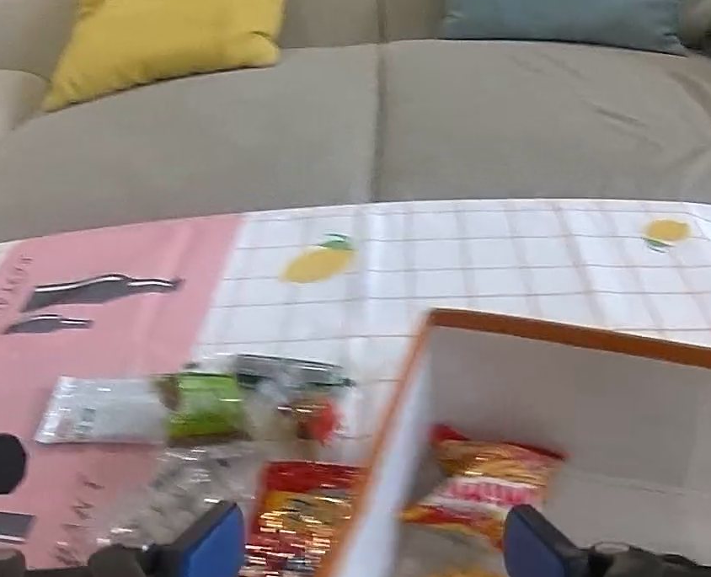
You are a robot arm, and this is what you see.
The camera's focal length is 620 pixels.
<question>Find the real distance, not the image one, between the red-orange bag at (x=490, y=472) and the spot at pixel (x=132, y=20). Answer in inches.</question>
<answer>~41.1 inches.</answer>
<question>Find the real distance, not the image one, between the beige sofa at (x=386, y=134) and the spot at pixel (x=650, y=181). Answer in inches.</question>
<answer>~13.0 inches.</answer>
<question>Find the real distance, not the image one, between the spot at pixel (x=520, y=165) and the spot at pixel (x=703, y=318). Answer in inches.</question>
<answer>~11.6 inches.</answer>
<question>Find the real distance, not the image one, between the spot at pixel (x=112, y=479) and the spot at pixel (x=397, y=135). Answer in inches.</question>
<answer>~21.5 inches.</answer>
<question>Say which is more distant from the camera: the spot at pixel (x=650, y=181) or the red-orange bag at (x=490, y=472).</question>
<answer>The spot at pixel (x=650, y=181).</answer>
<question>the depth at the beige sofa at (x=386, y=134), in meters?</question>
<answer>~0.791 meters.</answer>
